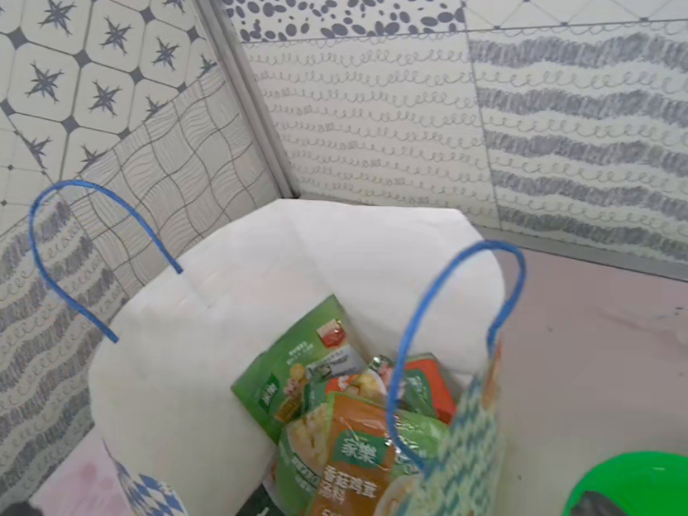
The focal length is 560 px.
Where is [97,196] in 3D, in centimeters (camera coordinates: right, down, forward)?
(-33.7, -7.9, 72.4)

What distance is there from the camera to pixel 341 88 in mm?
774

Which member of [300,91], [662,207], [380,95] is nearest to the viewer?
[662,207]

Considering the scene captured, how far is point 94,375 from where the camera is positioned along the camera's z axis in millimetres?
384

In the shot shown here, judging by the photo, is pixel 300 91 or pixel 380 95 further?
pixel 300 91

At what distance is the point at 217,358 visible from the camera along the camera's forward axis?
496 mm

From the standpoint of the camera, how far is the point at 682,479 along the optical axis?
1.329ft

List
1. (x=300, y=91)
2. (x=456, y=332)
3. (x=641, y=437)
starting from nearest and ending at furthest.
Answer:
(x=456, y=332) < (x=641, y=437) < (x=300, y=91)

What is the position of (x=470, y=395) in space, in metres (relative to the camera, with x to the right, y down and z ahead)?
(0.064, 0.065, 0.303)

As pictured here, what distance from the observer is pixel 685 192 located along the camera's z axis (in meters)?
0.601

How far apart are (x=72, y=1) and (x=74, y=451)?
0.535 metres

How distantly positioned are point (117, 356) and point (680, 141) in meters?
0.553

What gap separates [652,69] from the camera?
53.6cm

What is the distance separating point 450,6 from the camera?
0.602 m

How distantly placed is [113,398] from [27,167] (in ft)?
1.264

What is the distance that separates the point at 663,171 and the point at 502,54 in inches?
7.85

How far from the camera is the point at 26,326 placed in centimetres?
68.2

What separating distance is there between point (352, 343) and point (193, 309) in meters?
0.173

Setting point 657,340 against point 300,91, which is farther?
point 300,91

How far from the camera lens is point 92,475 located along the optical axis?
0.678 meters

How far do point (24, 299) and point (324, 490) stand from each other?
0.457 metres

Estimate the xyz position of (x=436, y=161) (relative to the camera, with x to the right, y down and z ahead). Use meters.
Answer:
(0.123, -0.126, 0.768)

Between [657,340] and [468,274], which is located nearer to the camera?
[468,274]
